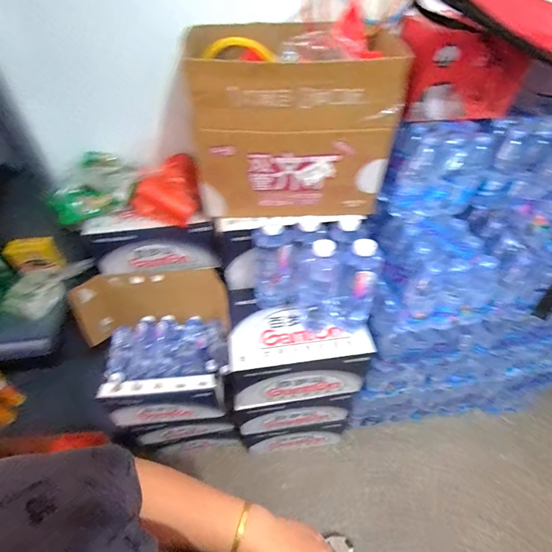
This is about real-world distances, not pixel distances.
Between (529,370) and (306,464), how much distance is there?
2.816 ft

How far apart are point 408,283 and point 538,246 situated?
0.939ft

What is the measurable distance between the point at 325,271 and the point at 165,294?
524mm

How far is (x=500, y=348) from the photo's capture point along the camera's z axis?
97.7 cm

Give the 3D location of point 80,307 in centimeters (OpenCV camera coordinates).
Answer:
(-55.4, 8.9, 94.9)

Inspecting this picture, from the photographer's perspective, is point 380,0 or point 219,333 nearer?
point 380,0

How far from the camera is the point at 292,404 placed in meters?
1.031

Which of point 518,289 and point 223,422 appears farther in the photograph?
point 223,422

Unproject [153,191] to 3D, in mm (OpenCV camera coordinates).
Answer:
(-316, -217, 861)

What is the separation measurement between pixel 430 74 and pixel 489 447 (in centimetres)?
133.8

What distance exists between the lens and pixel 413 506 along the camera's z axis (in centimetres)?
118.1

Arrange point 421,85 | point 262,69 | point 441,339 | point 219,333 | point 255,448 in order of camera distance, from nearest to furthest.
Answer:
1. point 262,69
2. point 421,85
3. point 441,339
4. point 219,333
5. point 255,448

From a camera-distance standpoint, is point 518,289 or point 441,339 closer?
point 518,289

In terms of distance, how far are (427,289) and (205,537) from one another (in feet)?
2.037

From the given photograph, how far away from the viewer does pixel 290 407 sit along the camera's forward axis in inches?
41.14

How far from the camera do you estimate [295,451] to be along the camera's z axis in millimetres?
1285

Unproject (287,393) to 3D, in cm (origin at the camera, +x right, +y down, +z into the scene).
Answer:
(3.2, 33.8, 96.3)

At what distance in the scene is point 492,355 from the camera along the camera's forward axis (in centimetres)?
100.7

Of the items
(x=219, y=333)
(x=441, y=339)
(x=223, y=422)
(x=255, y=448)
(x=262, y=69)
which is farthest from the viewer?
(x=255, y=448)

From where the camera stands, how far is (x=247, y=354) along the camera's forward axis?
84.8 cm

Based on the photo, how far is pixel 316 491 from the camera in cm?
125.8

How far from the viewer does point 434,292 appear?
2.472 ft

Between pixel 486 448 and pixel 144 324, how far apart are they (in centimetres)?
135.2
